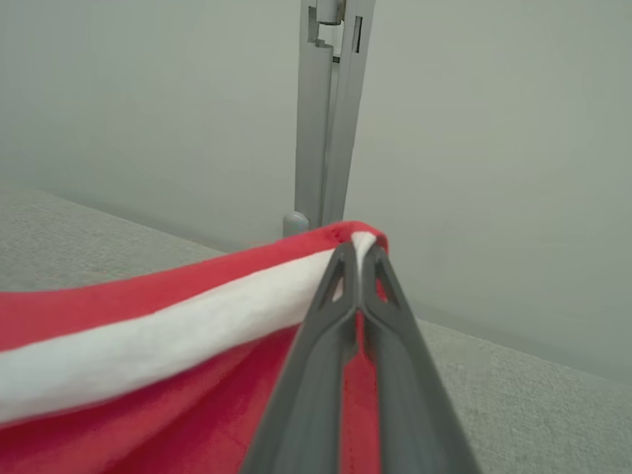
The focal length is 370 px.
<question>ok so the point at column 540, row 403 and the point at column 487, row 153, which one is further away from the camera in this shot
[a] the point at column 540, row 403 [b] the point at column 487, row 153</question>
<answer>[b]</answer>
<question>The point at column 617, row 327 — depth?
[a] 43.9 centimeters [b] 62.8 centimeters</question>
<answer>[a]</answer>
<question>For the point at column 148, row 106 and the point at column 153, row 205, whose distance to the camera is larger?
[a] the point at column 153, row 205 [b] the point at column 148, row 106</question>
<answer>[a]</answer>
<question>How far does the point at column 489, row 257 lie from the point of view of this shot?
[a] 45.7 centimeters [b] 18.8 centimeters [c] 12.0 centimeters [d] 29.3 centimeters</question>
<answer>[a]</answer>
